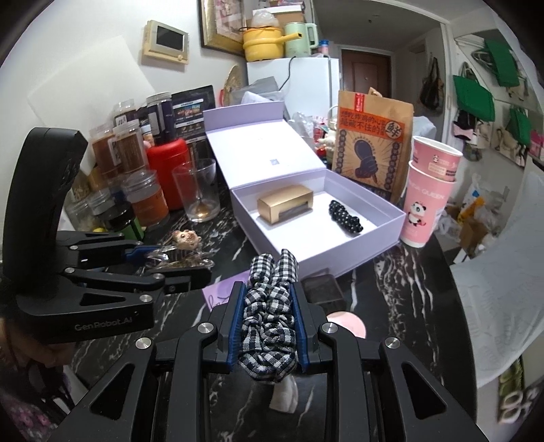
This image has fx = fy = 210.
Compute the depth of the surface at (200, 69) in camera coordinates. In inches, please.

Somewhere near 26.9 inches.

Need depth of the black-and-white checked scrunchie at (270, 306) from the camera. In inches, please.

4.0 inches.

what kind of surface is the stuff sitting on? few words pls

Dark, marble-patterned tabletop

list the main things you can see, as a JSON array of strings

["open lilac box", "gold box", "black beaded item", "checked fabric item", "brown paper bag", "pink cups", "glass tumbler", "jars", "small dark box", "pink round object", "yellow pot", "black robot arm or gripper parts"]

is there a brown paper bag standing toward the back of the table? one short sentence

Yes, a brown paper bag stands at the back of the table.

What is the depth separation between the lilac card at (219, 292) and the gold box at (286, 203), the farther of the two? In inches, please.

Looks like 4.8 inches.

